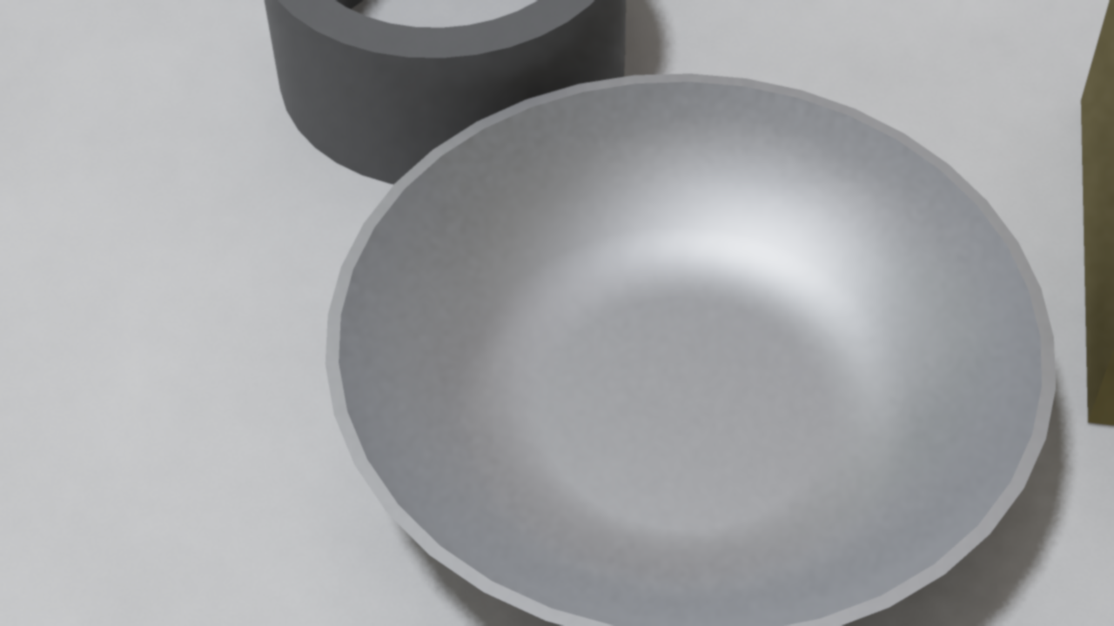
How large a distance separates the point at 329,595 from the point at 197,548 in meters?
0.034

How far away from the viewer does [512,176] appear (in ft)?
1.543

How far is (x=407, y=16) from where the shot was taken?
54.3 cm

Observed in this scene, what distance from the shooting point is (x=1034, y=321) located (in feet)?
1.391

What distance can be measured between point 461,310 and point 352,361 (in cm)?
4.2

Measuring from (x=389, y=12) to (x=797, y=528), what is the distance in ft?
0.682

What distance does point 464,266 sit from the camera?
46.2cm

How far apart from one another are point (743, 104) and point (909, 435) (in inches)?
3.78

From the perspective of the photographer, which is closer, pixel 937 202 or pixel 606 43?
pixel 937 202

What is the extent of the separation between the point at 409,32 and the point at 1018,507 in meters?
0.188

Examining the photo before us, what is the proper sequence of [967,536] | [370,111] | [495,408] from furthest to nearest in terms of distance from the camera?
[370,111], [495,408], [967,536]

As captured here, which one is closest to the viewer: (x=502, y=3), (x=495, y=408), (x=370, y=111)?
(x=495, y=408)

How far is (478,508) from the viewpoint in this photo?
422 millimetres

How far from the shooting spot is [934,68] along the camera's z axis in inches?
20.74

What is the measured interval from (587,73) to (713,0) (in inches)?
2.84

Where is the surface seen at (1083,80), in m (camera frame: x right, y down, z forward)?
(0.147, -0.065, 0.523)

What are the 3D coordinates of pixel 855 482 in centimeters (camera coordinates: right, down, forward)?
(6.9, 3.9, 43.4)

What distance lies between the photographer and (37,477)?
0.443 metres

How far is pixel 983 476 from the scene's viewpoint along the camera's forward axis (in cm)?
41.0

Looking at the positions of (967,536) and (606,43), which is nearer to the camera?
(967,536)

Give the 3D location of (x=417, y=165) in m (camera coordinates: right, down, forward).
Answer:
(-0.034, -0.036, 0.456)

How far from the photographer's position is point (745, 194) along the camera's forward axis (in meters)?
0.477
